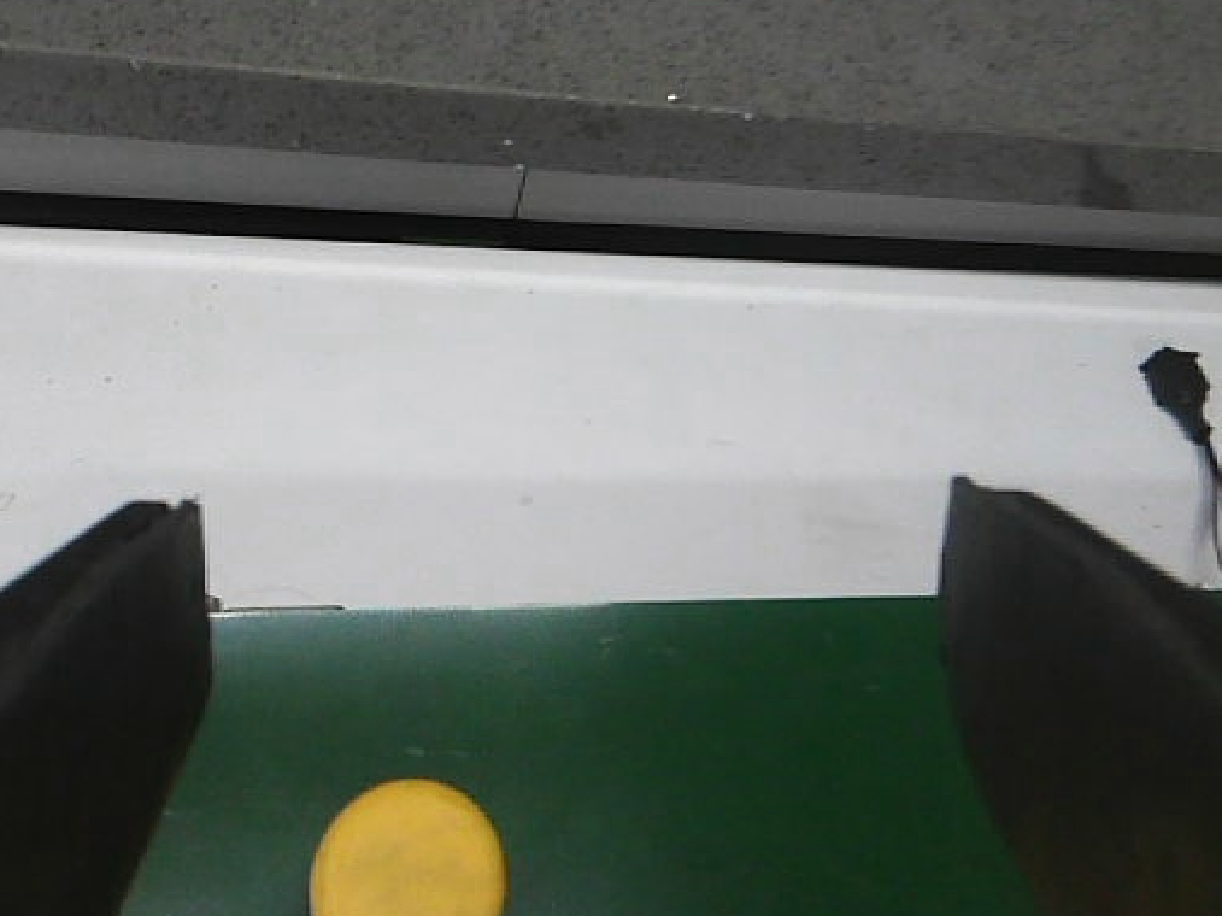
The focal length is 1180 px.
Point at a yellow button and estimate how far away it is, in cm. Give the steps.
Position in the image: (408, 859)
Opposite edges: (316, 854), (502, 854)
Span in the image = 502 − 316 = 186 px
Actual span ≈ 3.7 cm
Distance from the camera = focal length × actual span ÷ span in the image = 1180 × 3.7 ÷ 186 = 23.5 cm
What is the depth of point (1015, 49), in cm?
49.1
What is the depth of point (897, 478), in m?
0.473
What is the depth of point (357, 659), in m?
0.326
